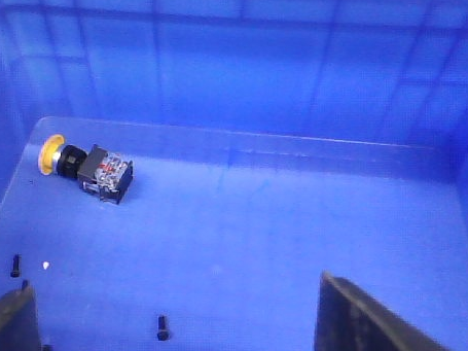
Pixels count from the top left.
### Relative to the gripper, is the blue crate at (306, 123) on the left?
no

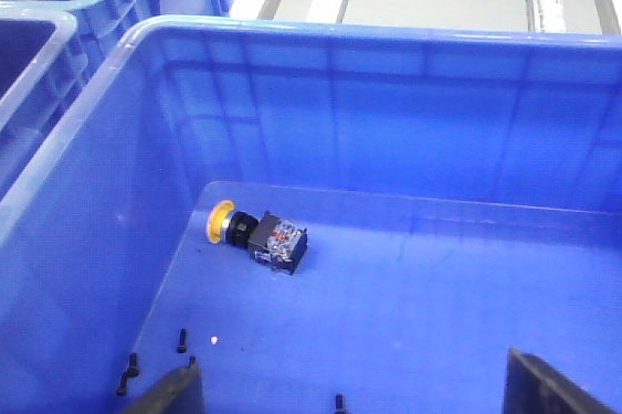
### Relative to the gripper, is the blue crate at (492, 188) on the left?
no

